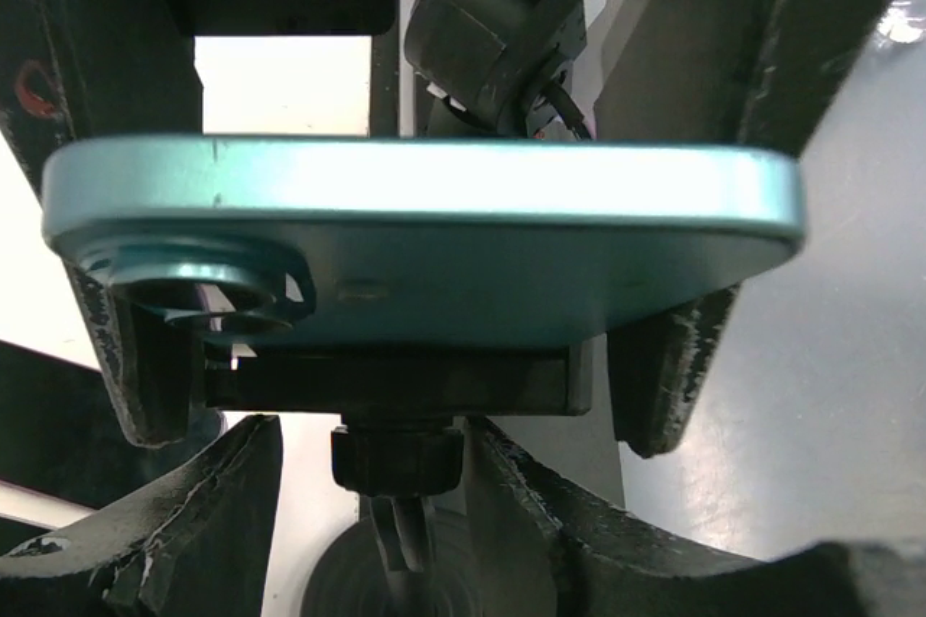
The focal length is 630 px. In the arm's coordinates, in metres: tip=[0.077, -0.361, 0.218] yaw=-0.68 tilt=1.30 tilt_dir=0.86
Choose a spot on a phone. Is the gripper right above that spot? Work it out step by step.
Phone: pixel (25, 429)
Spot straight below the gripper: (371, 431)
Error right in the image ≈ -0.167 m
Error up in the image ≈ 0.052 m
Image right, in the arm's axes = (cos(yaw), sin(yaw)) = (cos(-0.68), sin(-0.68)) = (0.778, -0.629)
Image up, in the arm's axes = (-sin(yaw), cos(yaw)) = (0.629, 0.778)
Move = error right × image right + error up × image up = -0.167 × (0.778, -0.629) + 0.052 × (0.629, 0.778) = (-0.097, 0.145) m
Goal = tip + move = (0.077, -0.361) + (-0.097, 0.145) = (-0.020, -0.216) m
Distance to move = √((-0.097)² + 0.145²) = 0.174 m
Lined up (within 0.02 m)? 0.174 ≥ 0.02, so no
